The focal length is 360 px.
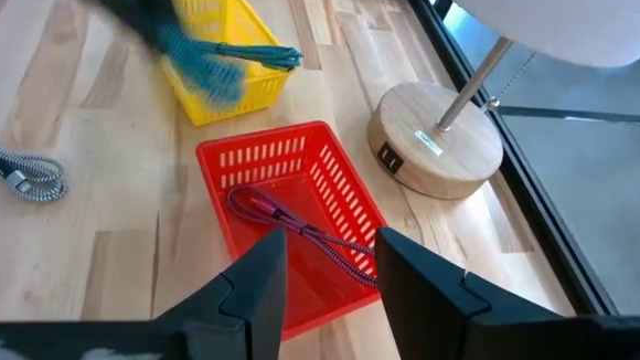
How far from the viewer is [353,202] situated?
288mm

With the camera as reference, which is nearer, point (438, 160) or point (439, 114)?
point (438, 160)

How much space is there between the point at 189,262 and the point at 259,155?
0.331 feet

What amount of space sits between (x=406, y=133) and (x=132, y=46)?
0.309 meters

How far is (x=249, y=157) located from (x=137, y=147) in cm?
11.0

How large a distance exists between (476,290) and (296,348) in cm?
21.3

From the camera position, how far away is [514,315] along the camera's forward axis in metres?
0.061

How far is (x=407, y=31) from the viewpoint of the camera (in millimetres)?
541

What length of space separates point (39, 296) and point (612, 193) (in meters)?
2.330

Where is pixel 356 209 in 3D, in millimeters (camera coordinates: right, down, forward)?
(29, 23, 285)

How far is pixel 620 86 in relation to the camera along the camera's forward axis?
8.169ft

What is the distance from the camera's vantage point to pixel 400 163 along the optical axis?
0.351 metres

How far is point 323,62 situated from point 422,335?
41.2cm

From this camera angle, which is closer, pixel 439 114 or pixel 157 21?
pixel 157 21

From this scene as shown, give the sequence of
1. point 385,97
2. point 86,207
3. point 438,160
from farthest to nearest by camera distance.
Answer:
point 385,97 > point 438,160 > point 86,207

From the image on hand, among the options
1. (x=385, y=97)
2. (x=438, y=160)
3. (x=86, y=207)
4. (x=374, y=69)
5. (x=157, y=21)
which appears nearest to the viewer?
(x=157, y=21)

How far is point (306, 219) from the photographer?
31.1 cm

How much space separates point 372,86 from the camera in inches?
17.50

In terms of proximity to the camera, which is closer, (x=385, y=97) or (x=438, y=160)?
(x=438, y=160)

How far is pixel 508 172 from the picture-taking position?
0.403 m

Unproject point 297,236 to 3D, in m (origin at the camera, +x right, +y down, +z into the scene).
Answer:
(-0.019, 0.048, 0.300)

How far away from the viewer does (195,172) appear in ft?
1.034

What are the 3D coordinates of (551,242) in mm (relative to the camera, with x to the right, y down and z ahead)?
(225, 61, 355)
